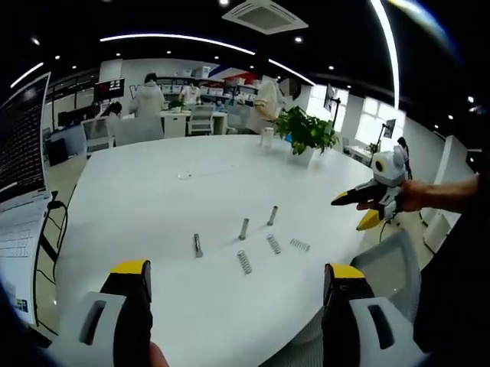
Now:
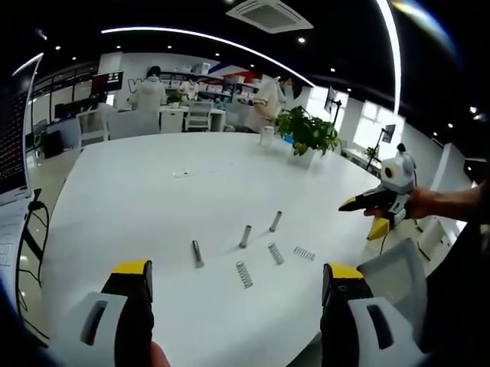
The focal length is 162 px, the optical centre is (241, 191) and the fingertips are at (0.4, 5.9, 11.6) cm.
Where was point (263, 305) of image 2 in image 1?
[262, 290]
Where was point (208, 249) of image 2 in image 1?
[209, 241]
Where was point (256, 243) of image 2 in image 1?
[255, 235]
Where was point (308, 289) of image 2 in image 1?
[304, 275]
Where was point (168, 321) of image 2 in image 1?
[170, 309]
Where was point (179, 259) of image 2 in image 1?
[181, 251]
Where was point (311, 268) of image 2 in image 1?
[307, 258]
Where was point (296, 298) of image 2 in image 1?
[293, 285]
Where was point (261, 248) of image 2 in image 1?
[260, 239]
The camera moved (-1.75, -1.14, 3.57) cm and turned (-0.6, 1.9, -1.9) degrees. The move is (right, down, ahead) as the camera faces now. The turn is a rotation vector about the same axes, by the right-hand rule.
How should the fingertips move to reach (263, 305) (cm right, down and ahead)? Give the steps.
Match in image 1: (262, 290)
Lens distortion: too large to triangulate
Depth ~ 22.3 cm
Right of the camera ~ 3.8 cm
Down from the camera ~ 19.4 cm
Offset = (right, down, depth) - fingertips = (3.8, 19.4, 22.3) - (0.4, 5.9, 11.6) = (3.4, 13.5, 10.7) cm
Between the fingers? no
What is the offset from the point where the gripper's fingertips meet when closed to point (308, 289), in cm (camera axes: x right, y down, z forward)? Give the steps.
Match in image 1: (304, 275)
Lens distortion: too large to triangulate
Depth ~ 25.8 cm
Right of the camera ~ 13.3 cm
Down from the camera ~ 19.5 cm
Offset = (right, down, depth) - fingertips = (13.3, 19.5, 25.8) - (0.4, 5.9, 11.6) = (12.9, 13.6, 14.2) cm
Between the fingers? no
